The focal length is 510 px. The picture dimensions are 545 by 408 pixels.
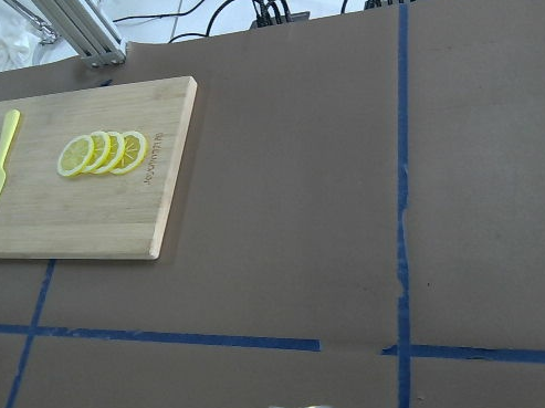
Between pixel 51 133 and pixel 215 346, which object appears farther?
pixel 51 133

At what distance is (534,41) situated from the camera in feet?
1.729

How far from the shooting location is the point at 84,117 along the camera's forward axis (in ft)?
2.184

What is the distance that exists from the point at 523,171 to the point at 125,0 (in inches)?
31.38

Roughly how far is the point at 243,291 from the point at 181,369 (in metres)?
0.094

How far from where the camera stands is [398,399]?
0.416 m

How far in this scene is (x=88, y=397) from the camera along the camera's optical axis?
1.635ft

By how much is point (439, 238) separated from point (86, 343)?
1.205 feet

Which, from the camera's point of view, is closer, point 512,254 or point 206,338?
point 512,254

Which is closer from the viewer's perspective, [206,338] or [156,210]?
[206,338]

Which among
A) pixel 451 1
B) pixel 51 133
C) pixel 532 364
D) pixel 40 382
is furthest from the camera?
pixel 51 133

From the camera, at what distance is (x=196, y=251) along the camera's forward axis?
1.764 feet

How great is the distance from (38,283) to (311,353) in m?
0.333

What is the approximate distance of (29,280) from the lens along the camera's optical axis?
23.23 inches

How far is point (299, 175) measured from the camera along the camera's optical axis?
1.777ft

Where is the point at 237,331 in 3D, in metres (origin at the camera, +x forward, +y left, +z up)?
(0.484, 0.034, -0.121)

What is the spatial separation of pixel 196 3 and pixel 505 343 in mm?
744

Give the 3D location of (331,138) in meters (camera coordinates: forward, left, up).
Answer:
(0.550, -0.063, 0.070)

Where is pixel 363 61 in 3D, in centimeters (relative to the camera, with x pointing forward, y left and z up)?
(58.4, -10.3, 16.3)

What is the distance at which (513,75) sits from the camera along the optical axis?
517 mm

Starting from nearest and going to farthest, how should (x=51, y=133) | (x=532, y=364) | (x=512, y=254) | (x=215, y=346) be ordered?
(x=532, y=364)
(x=512, y=254)
(x=215, y=346)
(x=51, y=133)

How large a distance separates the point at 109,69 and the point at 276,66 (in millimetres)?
249

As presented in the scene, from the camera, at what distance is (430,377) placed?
416mm
